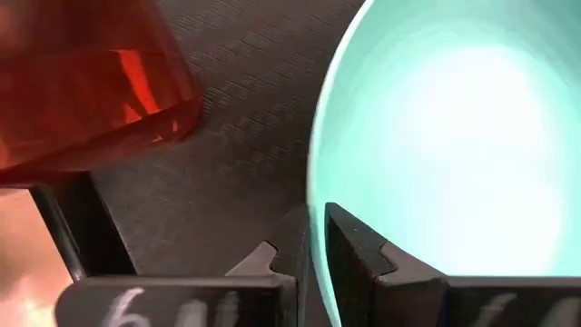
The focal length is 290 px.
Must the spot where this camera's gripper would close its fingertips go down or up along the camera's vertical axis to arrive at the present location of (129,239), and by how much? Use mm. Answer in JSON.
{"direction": "down", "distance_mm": 26}

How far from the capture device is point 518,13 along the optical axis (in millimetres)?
139

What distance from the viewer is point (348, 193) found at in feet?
0.437

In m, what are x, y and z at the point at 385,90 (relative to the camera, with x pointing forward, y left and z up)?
(0.140, -0.044, 0.036)

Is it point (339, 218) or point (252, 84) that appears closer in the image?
point (339, 218)

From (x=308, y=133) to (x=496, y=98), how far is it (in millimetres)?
106

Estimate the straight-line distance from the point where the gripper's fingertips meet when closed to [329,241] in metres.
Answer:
0.017

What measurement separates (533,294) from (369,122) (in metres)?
0.111

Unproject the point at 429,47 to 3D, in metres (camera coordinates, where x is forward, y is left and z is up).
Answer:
(0.140, -0.066, 0.057)

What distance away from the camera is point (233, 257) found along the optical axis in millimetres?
189

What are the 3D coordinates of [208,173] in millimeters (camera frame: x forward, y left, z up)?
(184, 53, -4)

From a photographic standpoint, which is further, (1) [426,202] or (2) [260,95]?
(2) [260,95]

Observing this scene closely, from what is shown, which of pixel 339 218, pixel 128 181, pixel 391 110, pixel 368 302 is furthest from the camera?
pixel 128 181

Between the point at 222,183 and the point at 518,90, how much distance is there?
0.176 m

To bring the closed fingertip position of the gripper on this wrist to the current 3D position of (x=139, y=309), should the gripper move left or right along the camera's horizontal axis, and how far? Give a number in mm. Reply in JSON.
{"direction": "left", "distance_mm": 29}

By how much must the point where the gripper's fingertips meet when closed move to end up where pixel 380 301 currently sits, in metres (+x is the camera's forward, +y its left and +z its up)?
(-0.053, -0.007, -0.007)

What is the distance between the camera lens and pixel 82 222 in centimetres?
16.7

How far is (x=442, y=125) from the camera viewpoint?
6.12 inches

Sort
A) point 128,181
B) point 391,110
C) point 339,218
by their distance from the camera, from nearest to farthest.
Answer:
point 339,218, point 391,110, point 128,181

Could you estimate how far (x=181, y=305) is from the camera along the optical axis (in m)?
0.036

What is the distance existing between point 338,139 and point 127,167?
13.0cm

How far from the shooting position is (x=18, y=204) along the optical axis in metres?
0.172

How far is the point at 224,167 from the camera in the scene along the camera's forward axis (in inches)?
7.27

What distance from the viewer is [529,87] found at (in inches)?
6.12

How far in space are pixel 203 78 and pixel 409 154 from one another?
0.418ft

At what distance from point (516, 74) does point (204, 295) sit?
7.31 inches

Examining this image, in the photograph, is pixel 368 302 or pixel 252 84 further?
pixel 252 84
